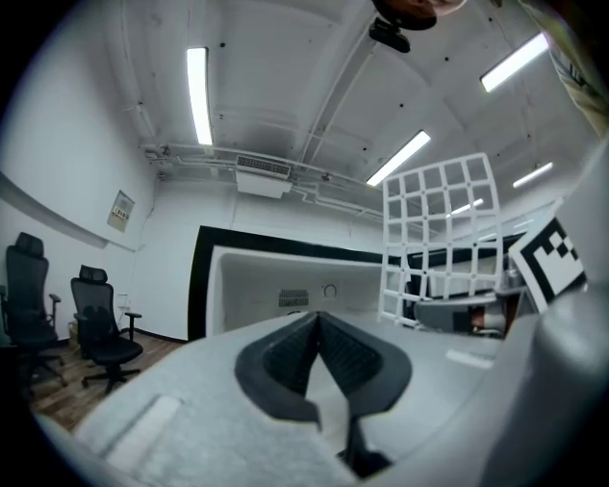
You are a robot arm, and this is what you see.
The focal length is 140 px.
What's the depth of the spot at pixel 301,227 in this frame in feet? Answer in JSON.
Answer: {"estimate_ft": 10}
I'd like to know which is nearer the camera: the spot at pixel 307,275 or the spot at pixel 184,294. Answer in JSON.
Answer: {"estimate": "spot at pixel 307,275"}
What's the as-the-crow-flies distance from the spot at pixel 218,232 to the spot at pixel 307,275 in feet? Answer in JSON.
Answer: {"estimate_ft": 1}
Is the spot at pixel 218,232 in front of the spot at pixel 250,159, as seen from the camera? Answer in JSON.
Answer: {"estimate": true}
